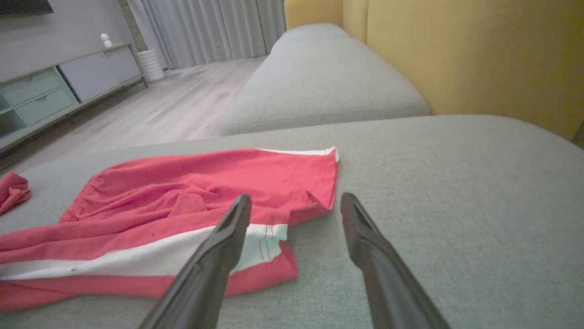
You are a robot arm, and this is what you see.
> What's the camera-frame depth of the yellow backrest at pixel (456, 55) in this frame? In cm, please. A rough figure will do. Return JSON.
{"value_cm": 47}
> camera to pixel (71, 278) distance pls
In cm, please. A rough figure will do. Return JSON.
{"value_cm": 18}
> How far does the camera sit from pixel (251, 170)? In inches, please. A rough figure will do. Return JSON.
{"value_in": 11}
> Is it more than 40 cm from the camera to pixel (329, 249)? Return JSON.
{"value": false}
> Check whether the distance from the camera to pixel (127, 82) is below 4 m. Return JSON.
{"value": true}
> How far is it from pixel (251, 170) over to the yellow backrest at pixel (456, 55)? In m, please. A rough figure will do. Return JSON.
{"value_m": 0.51}
